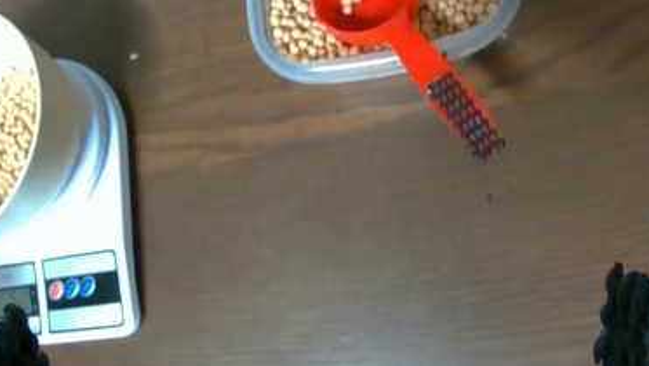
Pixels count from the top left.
- Is the spot at 131,311 more than 30 cm from where the picture was taken?
- Yes.
- From the camera's point of view, which is nearer: the spot at 107,361 or the spot at 515,101?
- The spot at 515,101.
- please estimate depth for the spot at 585,237
Give it in cm.
- About 34.4 cm.
- Let me check the distance from the spot at 298,305 to the spot at 585,237. Give it in cm.
- About 18.5 cm.
- distance camera the spot at 298,305
Give it in cm.
- About 38.8 cm.
